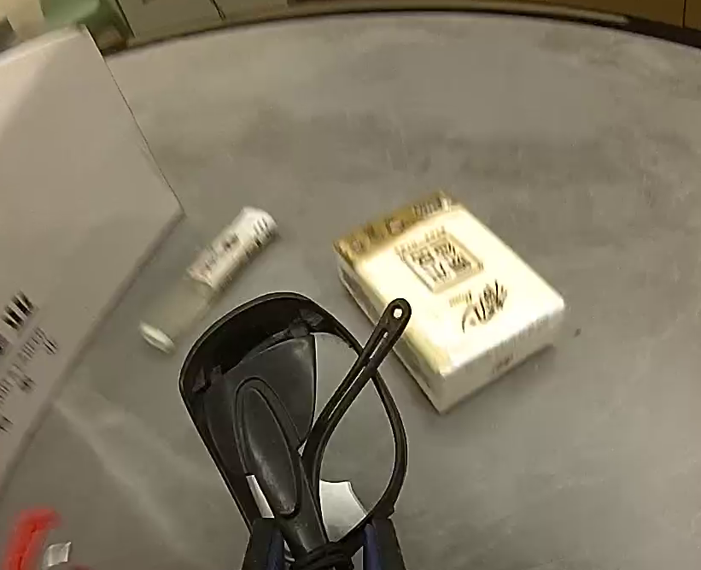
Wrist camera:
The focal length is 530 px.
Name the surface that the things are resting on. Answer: A grey tabletop
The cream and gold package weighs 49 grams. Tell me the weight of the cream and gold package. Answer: The cream and gold package weighs 49 grams.
If I'm looking through this camera, how far away is the spot at (x=74, y=104)? A rough figure will do. Answer: 205 mm
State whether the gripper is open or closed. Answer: Closed on a black object
whats closer to the camera the white tube at (x=219, y=273) or the spot at (x=189, y=104) Answer: the white tube at (x=219, y=273)
Tell me which of the spot at (x=700, y=127) and the spot at (x=14, y=21) sits nearer to the lens. Answer: the spot at (x=700, y=127)
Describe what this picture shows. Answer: A black utensil-like object is at the bottom centre, near a cream and gold wrapped package, a small white and clear tube and a large white box on a grey surface.
Relative to the camera, is the spot at (x=284, y=195) farther off than the spot at (x=70, y=473)? True or false? Answer: true
